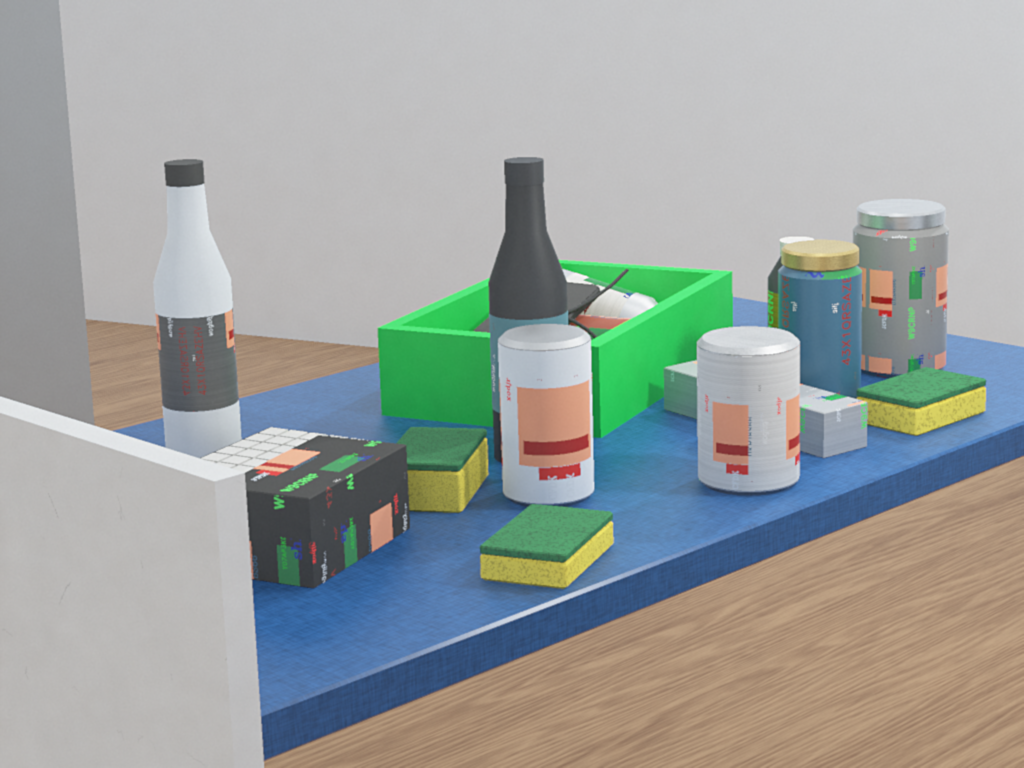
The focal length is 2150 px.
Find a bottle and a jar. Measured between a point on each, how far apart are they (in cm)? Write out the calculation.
Bottle: pixel (194, 323), depth ≈ 165.8 cm
Jar: pixel (823, 312), depth ≈ 170.7 cm
Offset in the image plane ≈ 49.1 cm
Depth offset = 170.7 − 165.8 = 4.9 cm
Distance = √(offset in the image plane² + depth offset²) = √(49.1² + 4.9²) = 49.3 cm
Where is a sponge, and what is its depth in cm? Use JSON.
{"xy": [444, 467], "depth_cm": 153.0}
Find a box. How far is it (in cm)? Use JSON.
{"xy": [324, 508], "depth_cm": 140.0}
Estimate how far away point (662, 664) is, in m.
2.98
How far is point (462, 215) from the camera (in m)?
4.64
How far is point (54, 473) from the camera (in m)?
1.26
